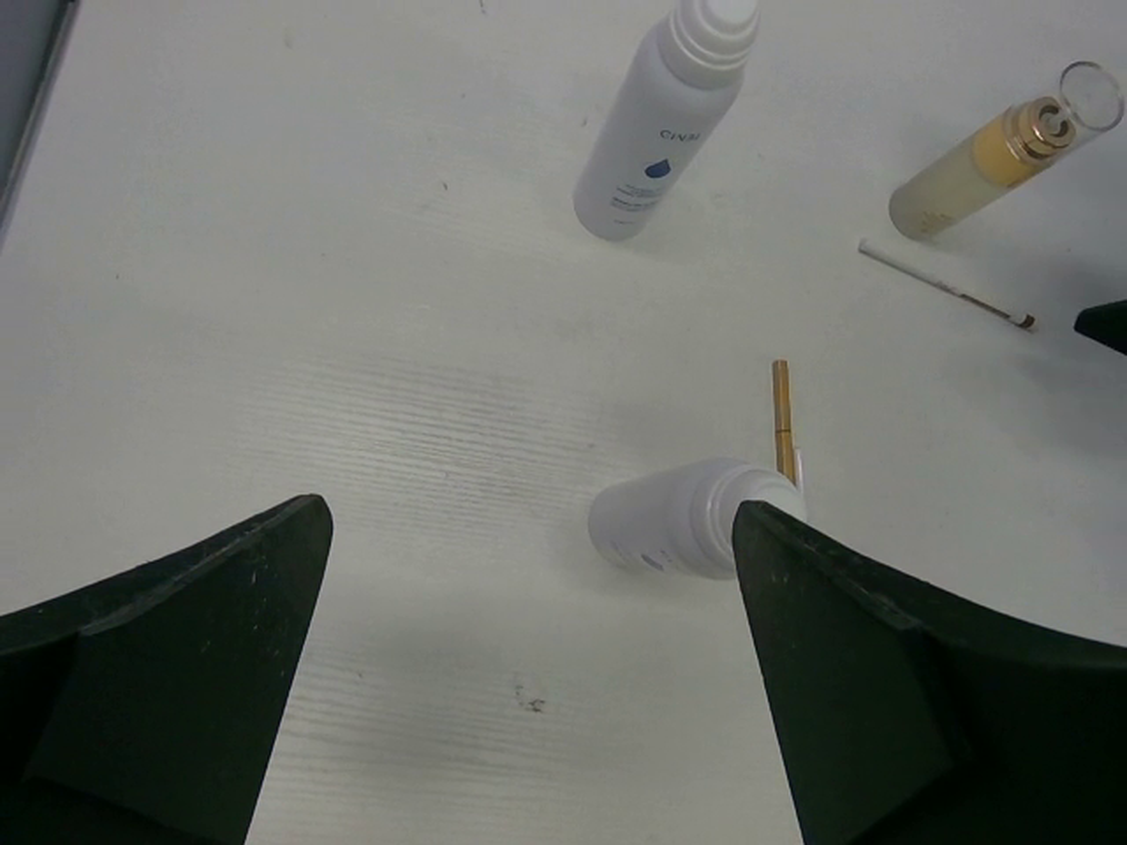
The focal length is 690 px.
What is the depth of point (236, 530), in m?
0.116
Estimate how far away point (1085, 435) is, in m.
0.415
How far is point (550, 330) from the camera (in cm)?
36.3
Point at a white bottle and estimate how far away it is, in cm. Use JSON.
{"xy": [682, 83], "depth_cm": 25.3}
